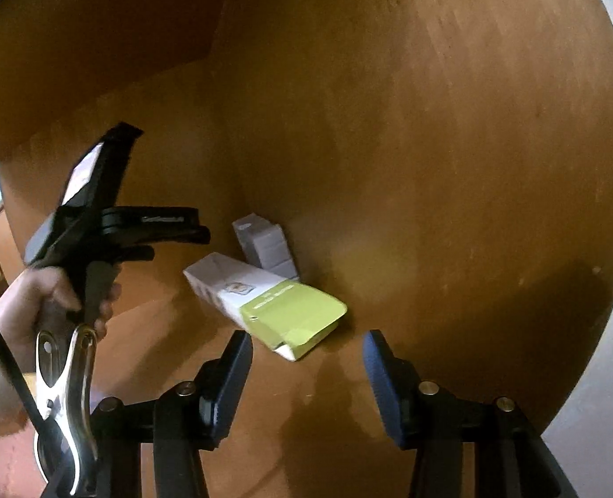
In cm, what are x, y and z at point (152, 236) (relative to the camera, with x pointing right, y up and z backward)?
(-12.2, 1.2, -19.3)

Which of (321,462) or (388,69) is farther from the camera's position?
(321,462)

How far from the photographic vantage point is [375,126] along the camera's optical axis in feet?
0.36

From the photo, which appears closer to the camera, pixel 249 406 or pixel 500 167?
pixel 500 167

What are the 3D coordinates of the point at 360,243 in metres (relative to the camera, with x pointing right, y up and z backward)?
(0.031, 0.003, -0.156)

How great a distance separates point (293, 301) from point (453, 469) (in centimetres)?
17.1

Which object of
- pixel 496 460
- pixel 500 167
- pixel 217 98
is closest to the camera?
pixel 496 460

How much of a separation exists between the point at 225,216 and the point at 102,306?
0.801 feet

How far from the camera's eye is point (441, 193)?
0.297 feet

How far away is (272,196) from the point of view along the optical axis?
0.899 ft

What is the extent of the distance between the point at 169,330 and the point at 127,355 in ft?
0.21

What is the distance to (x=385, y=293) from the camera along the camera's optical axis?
148 mm

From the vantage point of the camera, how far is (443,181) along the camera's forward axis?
88mm

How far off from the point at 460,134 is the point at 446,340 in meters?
0.09

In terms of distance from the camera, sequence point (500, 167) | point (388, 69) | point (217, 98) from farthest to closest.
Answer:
point (217, 98) → point (388, 69) → point (500, 167)

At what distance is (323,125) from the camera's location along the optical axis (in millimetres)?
144

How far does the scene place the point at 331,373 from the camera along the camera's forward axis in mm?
180

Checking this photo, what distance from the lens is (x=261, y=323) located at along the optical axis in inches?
7.52

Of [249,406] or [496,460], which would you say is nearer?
[496,460]

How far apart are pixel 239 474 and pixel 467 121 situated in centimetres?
20.1

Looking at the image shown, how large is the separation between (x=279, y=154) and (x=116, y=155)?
5.50 inches

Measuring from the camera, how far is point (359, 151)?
12.5 cm

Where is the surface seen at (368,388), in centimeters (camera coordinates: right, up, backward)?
(4.1, -9.1, -15.9)
